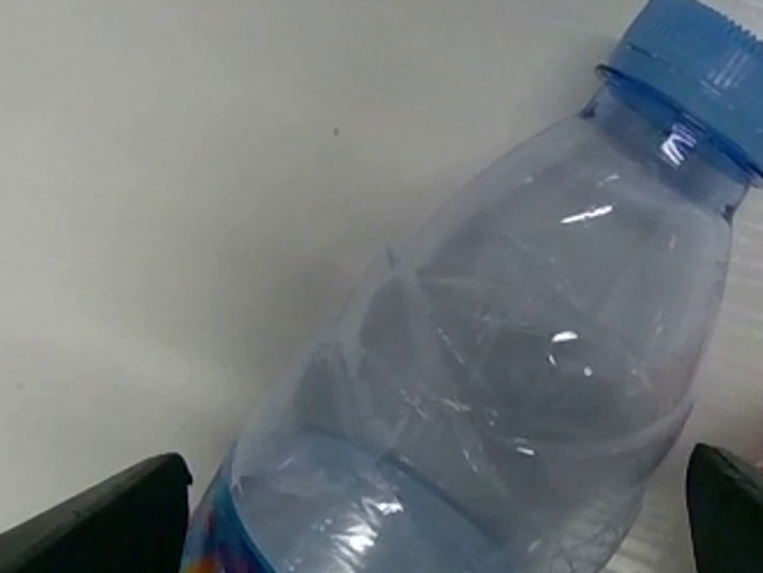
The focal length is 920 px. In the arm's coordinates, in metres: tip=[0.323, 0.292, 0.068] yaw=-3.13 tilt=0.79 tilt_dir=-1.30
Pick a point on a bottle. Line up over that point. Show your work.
Bottle: pixel (404, 525)
Spot straight below the gripper: (436, 470)
Gap right in the image ≈ 0.000 m
Gap up in the image ≈ -0.005 m
Image right, in the arm's axes = (cos(yaw), sin(yaw)) = (cos(-3.13), sin(-3.13)) = (-1.000, -0.012)
Image up, in the arm's axes = (-sin(yaw), cos(yaw)) = (0.012, -1.000)
Move = gap right * image right + gap up * image up = 0.000 * (-1.000, -0.012) + (-0.005) * (0.012, -1.000) = (0.000, 0.005) m
Target = tip + move = (0.323, 0.292) + (0.000, 0.005) = (0.323, 0.297) m
Distance to move = sqrt(0.000^2 + 0.005^2) = 0.005 m
Lined up already (within 0.02 m)? 0.005 < 0.02, so yes
